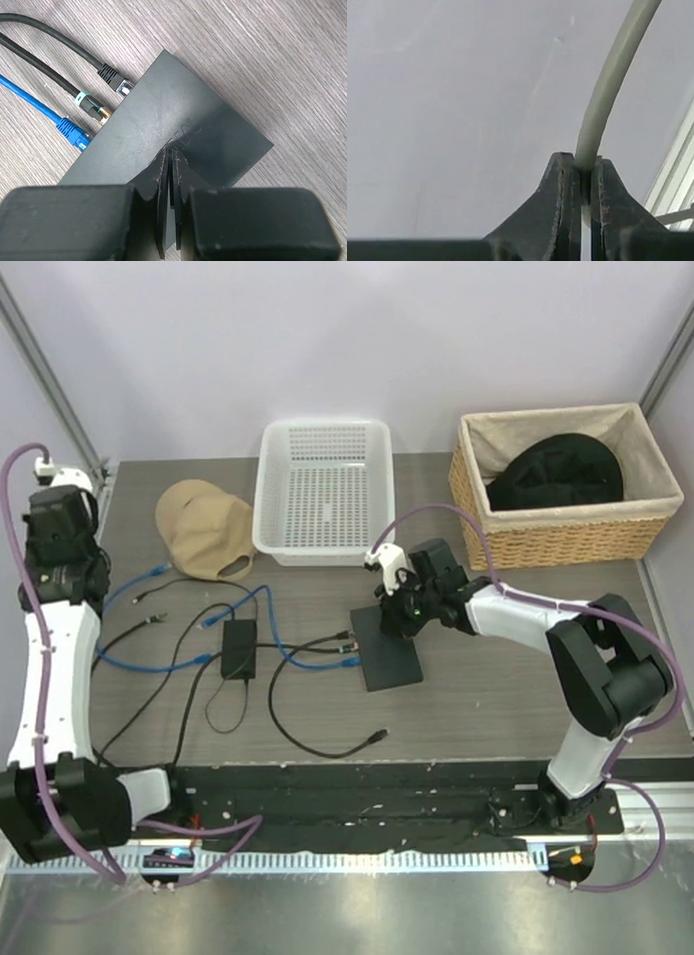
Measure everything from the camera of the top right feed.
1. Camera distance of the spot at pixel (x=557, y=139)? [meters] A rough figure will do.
Approx. 0.34 meters
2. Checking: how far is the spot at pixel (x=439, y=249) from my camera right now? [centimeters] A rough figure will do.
Approx. 4 centimeters
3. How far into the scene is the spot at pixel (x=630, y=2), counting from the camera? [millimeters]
Approx. 315 millimeters
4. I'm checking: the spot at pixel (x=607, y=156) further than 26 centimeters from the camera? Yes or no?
Yes
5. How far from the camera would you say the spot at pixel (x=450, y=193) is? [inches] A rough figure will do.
Approx. 12 inches
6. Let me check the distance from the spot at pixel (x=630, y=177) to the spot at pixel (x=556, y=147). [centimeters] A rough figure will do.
Approx. 10 centimeters
